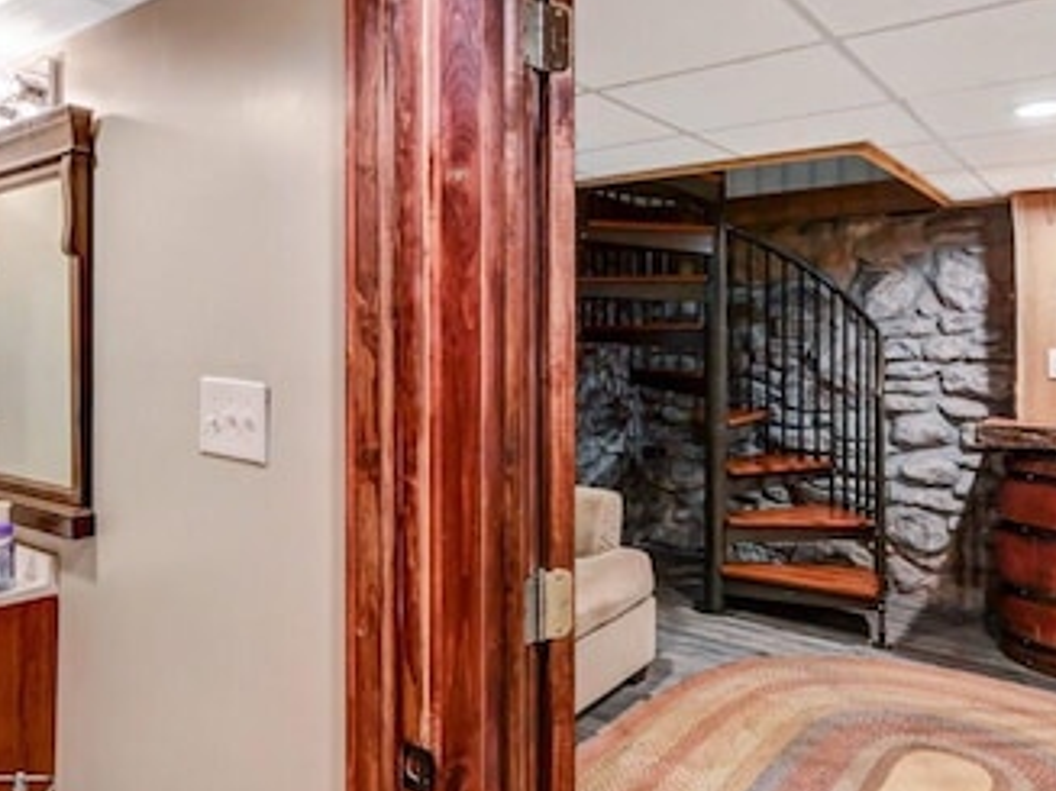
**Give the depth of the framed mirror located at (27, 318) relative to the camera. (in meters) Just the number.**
2.29

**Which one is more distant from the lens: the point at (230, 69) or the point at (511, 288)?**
point at (230, 69)

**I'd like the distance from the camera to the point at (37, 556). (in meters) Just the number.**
2.14

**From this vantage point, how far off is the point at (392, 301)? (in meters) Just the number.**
1.39

